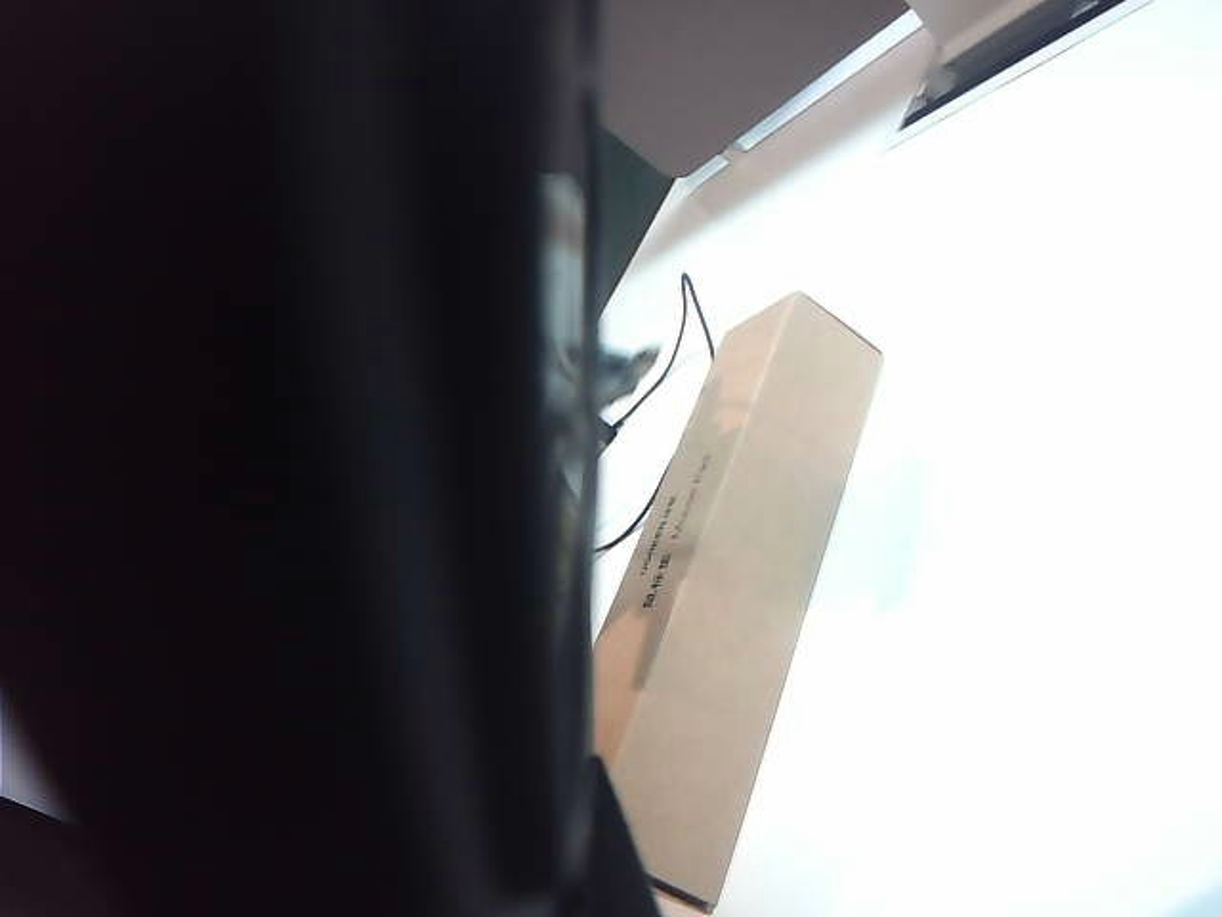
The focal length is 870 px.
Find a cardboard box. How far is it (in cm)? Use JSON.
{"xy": [694, 650], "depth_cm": 38.2}
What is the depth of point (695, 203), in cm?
101.3
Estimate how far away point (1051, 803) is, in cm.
26.3
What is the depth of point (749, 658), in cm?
39.4
